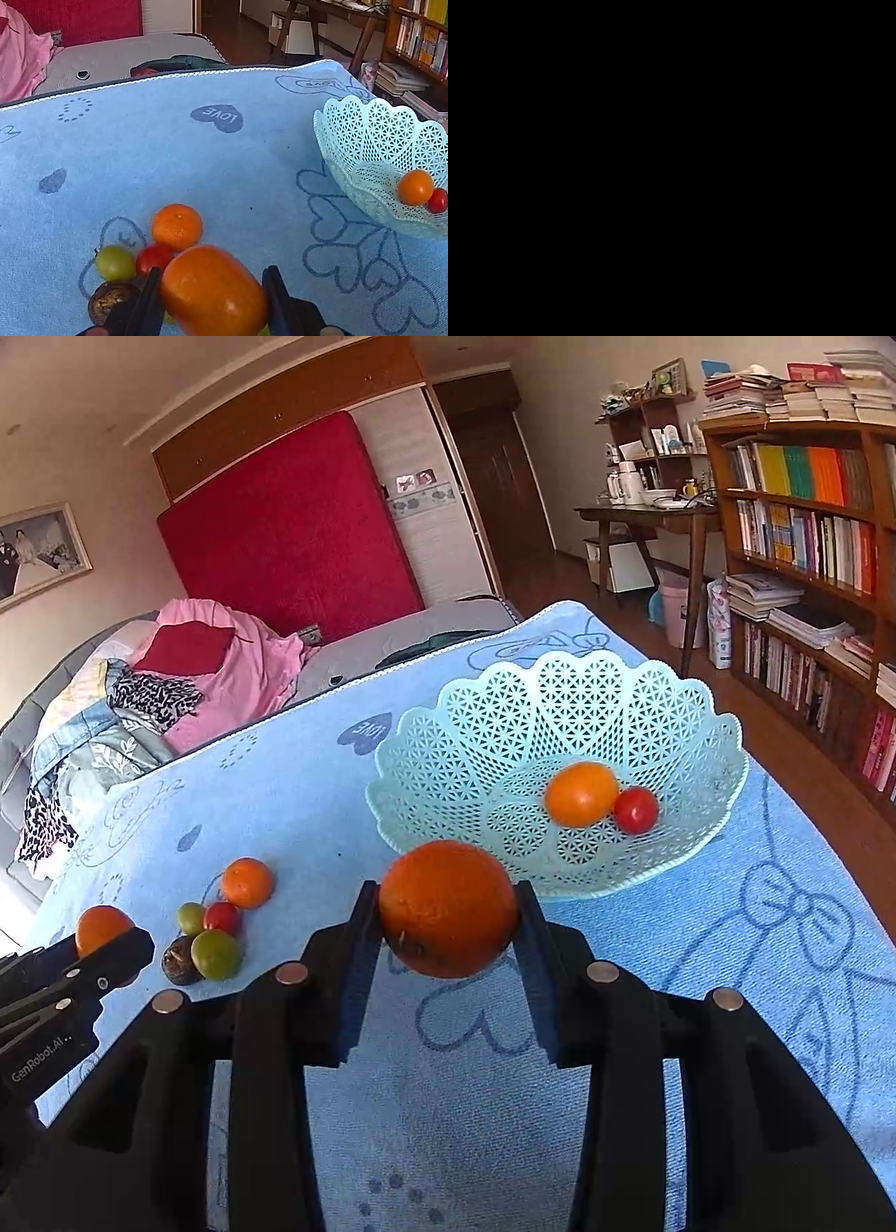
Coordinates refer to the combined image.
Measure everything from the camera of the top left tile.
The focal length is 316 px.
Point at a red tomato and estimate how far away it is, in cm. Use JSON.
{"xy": [154, 259], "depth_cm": 21.6}
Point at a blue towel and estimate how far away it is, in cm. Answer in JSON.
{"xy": [23, 215], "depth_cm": 26.0}
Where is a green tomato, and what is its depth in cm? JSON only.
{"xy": [114, 262], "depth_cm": 21.1}
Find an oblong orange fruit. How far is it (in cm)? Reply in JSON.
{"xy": [215, 297], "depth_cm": 9.4}
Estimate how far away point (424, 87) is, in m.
1.442
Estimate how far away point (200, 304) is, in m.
0.094
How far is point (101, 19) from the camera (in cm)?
247.0
